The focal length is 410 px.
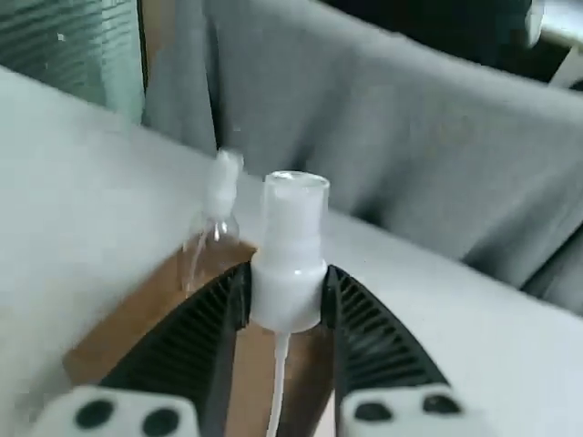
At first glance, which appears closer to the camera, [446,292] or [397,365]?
[397,365]

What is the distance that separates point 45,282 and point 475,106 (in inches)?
17.39

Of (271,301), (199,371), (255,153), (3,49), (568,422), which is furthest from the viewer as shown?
(3,49)

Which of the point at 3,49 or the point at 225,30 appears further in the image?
the point at 3,49

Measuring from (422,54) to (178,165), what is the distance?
0.30 metres

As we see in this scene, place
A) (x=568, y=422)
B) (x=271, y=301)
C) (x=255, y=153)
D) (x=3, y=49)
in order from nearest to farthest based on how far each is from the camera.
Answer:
1. (x=271, y=301)
2. (x=568, y=422)
3. (x=255, y=153)
4. (x=3, y=49)

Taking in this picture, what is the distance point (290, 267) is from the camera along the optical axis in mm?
132

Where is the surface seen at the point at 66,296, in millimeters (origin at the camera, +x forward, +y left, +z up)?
(346, 197, -65)

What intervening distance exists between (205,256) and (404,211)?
290 mm

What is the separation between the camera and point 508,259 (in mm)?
535

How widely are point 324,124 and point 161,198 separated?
0.21 meters

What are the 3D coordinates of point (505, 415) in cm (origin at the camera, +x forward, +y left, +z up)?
(40.2, -20.0, -19.2)

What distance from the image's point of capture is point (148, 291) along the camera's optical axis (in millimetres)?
322

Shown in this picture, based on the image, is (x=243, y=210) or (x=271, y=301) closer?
(x=271, y=301)

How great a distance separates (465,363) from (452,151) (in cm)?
23.1

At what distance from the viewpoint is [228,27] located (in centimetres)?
47.4

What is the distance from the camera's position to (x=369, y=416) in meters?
0.07

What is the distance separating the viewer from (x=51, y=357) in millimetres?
307

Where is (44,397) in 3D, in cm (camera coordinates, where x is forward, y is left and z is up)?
(28.5, 17.8, -12.4)

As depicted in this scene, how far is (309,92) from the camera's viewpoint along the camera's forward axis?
1.563ft

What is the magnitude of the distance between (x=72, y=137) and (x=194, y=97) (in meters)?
0.15

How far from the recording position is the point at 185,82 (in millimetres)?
536

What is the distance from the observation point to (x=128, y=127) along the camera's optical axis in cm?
52.9
